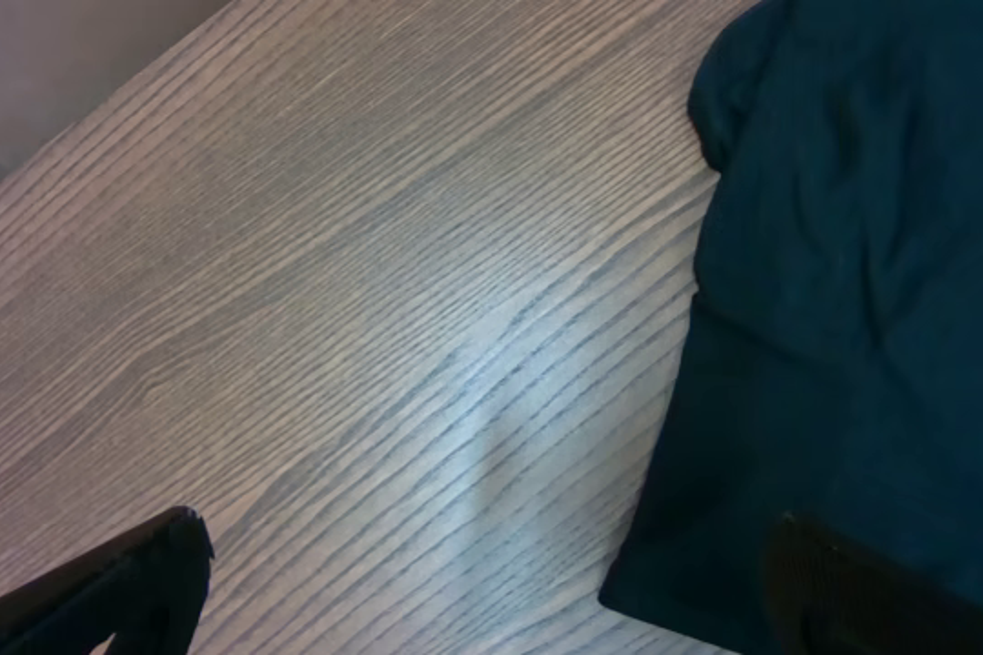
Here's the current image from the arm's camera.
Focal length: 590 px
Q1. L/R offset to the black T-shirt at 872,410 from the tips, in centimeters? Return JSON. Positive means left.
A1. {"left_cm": -17.1}

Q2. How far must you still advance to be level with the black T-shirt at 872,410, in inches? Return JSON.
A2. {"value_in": 5.9}

